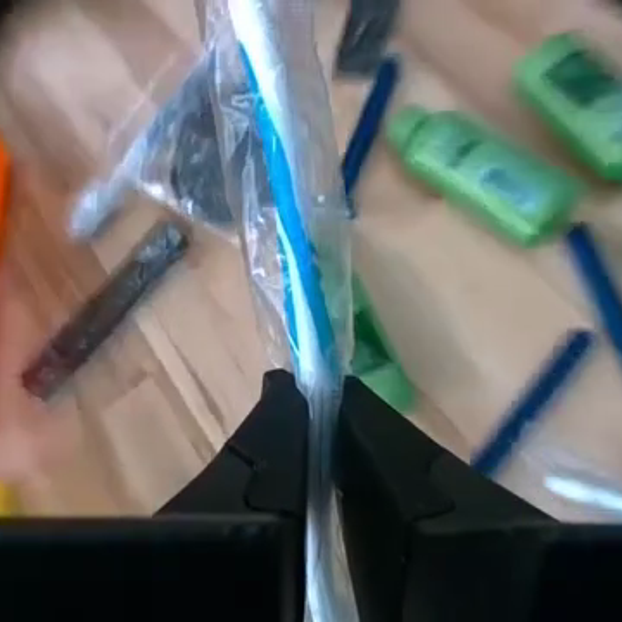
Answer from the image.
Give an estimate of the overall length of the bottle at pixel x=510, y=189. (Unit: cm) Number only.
10.2
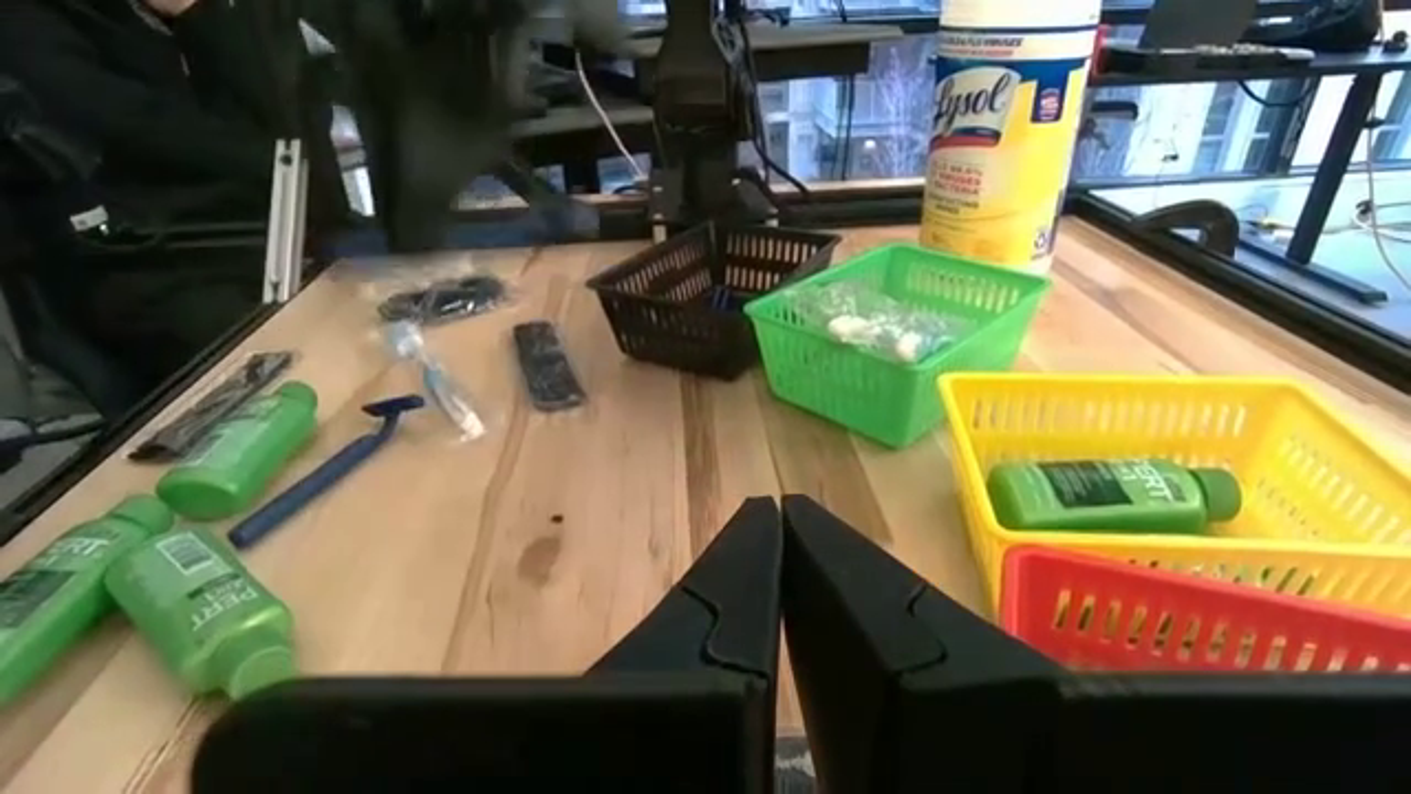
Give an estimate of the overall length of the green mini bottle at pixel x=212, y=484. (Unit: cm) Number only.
9.4
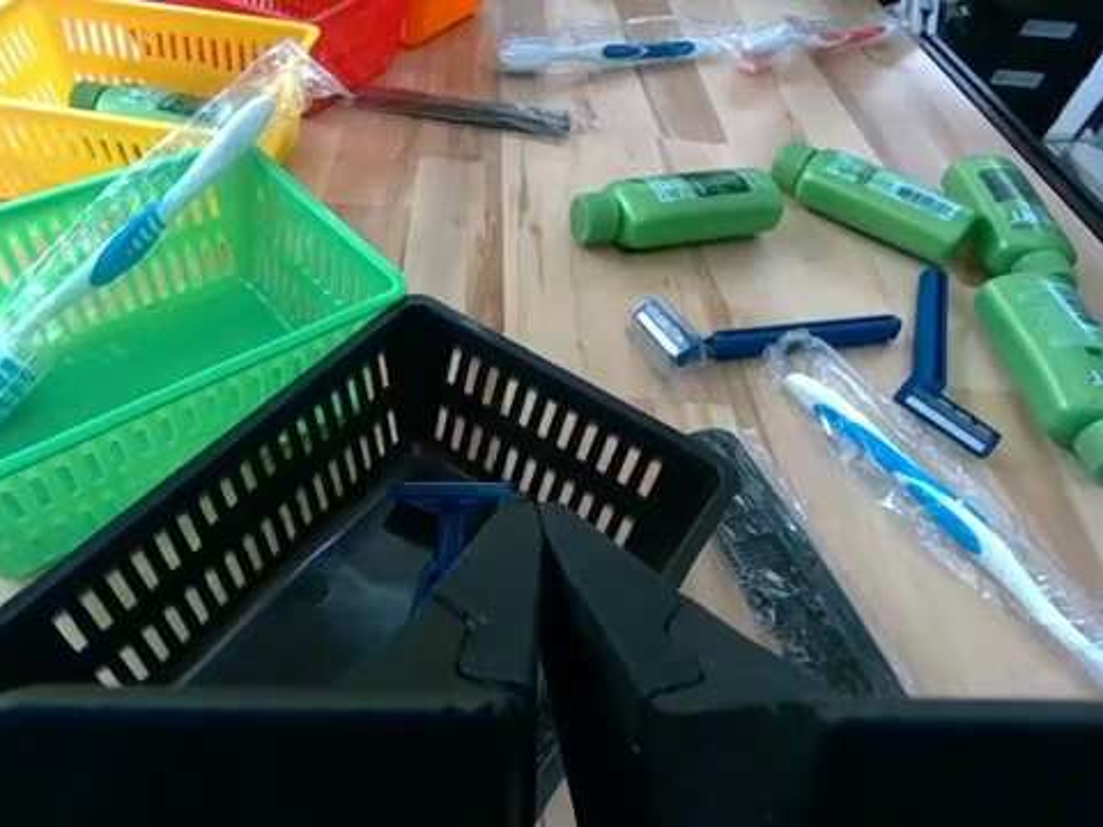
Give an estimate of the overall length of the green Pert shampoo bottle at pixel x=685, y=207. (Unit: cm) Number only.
10.1
